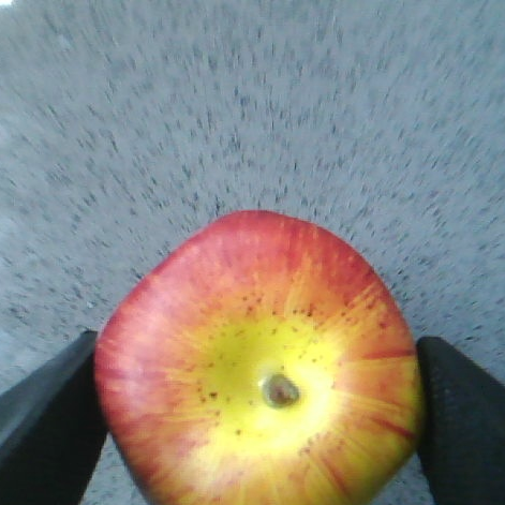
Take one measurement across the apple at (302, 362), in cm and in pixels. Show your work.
Actual size ≈ 6.5 cm
Opposite edges: (95, 362), (417, 362)
Apparent size = 417 - 95 = 322 px
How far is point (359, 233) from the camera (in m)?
0.253
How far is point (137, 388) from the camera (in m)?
0.096
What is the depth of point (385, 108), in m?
0.271
